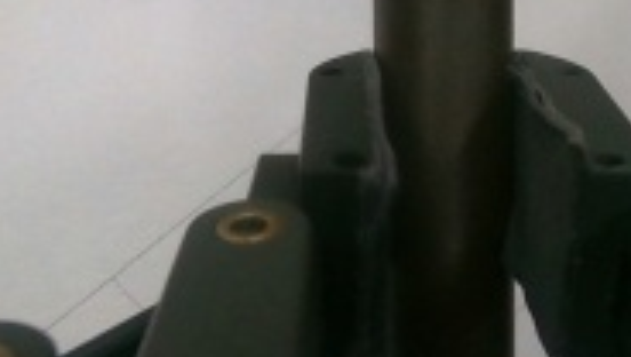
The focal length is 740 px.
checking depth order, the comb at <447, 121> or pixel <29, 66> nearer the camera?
The comb at <447, 121>.
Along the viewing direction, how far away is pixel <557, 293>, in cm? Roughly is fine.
Approx. 9 cm.
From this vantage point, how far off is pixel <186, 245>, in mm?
Approx. 78 mm.
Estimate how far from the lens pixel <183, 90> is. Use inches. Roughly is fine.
Approx. 10 in.
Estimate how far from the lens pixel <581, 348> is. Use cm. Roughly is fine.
Approx. 9 cm.
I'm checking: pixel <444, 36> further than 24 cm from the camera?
Nope.
